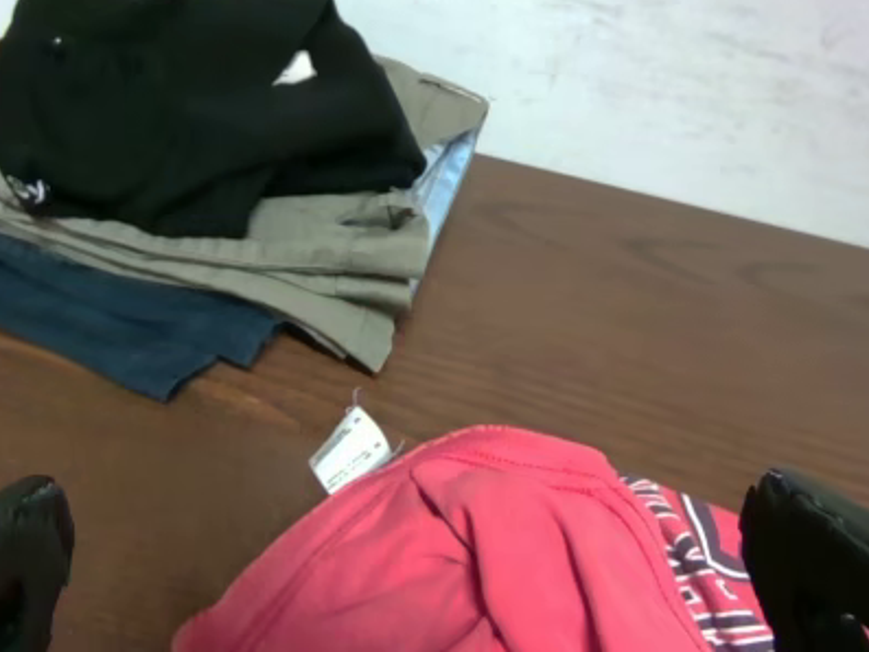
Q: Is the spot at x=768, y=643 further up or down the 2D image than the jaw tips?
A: Down
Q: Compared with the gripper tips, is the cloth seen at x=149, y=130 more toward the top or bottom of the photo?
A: Top
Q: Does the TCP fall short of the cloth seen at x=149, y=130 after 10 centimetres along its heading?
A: Yes
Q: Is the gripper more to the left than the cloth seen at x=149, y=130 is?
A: No
